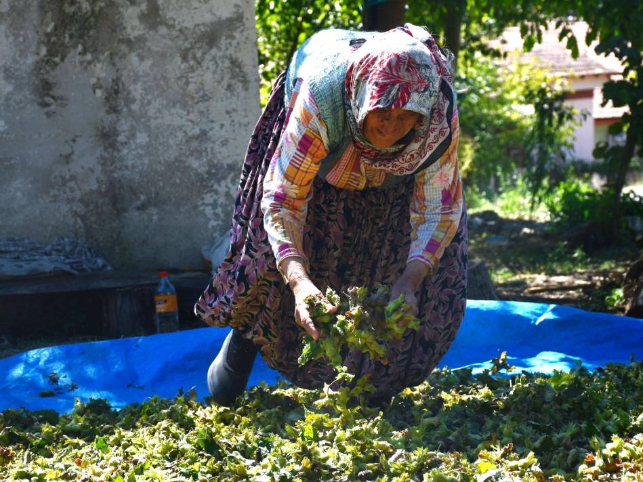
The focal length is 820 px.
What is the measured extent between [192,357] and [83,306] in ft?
5.00

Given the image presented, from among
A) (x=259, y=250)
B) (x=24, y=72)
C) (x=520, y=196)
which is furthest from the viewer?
(x=520, y=196)

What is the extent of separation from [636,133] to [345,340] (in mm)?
4901

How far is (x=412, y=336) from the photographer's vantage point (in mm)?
3142

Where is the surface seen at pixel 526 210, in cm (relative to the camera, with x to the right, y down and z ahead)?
(312, -47, 1250)

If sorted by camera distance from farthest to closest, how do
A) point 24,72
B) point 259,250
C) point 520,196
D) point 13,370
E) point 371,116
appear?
point 520,196 → point 24,72 → point 13,370 → point 259,250 → point 371,116

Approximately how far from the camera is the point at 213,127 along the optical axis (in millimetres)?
5791

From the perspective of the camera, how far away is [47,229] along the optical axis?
18.9 ft

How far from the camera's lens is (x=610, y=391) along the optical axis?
3227 mm

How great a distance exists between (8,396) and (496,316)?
258 centimetres

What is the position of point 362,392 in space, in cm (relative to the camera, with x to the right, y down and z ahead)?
(16, 58, 314)

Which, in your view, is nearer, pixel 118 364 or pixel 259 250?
pixel 259 250

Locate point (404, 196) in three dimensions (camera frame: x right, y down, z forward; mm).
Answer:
(317, -169, 3128)

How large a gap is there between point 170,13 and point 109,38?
1.50 ft

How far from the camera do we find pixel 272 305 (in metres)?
3.09

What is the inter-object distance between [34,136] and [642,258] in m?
4.34

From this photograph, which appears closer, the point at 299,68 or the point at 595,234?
the point at 299,68

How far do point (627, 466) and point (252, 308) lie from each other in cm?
142

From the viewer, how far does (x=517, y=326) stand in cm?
456

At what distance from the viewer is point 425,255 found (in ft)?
9.51

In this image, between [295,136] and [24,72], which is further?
[24,72]

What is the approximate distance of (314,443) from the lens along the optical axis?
277cm

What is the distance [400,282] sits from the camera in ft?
9.49
